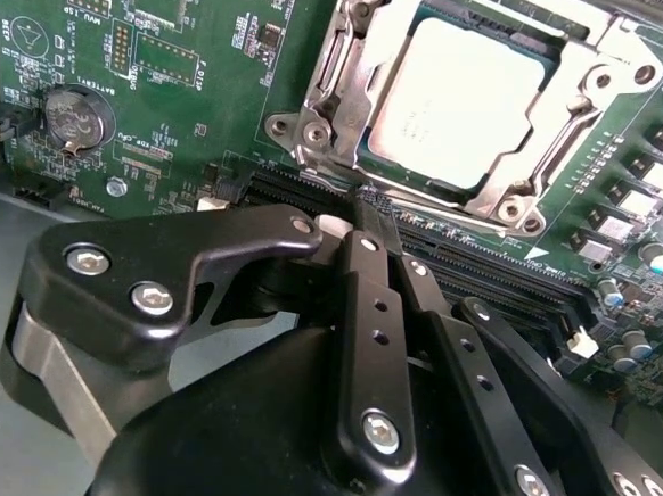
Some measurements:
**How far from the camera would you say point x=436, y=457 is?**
2.9 inches

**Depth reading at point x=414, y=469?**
2.8 inches

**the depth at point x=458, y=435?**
3.1 inches

